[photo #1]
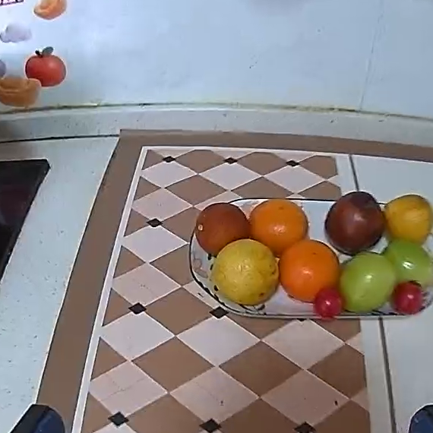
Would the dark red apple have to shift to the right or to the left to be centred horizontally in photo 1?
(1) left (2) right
1
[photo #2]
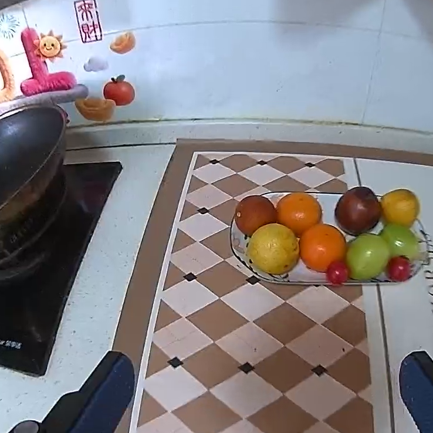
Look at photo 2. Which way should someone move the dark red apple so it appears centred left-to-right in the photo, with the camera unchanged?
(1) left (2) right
1
